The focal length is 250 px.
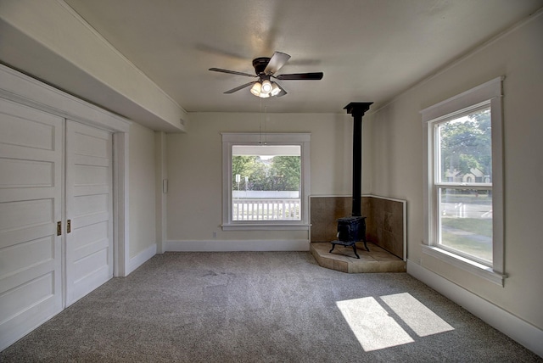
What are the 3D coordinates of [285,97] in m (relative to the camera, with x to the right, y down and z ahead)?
(0.22, -1.31, 3.97)

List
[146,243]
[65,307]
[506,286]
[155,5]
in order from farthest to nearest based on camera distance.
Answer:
1. [146,243]
2. [65,307]
3. [506,286]
4. [155,5]

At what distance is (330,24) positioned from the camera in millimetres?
2107

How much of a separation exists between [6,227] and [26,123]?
3.09ft

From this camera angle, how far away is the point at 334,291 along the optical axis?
10.5ft

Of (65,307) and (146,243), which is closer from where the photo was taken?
(65,307)

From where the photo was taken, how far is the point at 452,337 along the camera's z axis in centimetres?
224

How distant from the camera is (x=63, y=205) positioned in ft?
9.04

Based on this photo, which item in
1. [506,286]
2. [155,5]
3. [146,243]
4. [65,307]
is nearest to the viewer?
[155,5]

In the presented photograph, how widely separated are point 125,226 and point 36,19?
2758mm

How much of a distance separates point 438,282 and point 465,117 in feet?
6.49

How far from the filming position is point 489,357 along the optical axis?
2.00 m

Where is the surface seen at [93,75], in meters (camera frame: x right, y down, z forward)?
(-1.55, -0.92, 2.22)

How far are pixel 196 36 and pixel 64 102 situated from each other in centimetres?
151

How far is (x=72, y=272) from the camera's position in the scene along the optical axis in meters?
2.87

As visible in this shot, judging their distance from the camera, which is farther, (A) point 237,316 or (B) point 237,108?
(B) point 237,108

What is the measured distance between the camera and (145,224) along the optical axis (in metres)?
4.41

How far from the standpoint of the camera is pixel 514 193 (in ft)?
7.25

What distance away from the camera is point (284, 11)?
76.3 inches

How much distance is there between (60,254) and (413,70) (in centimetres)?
449

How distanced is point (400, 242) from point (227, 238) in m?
3.02

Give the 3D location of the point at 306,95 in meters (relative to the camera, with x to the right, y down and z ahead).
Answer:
(0.54, -1.31, 3.89)

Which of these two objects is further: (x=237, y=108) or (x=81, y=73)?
(x=237, y=108)
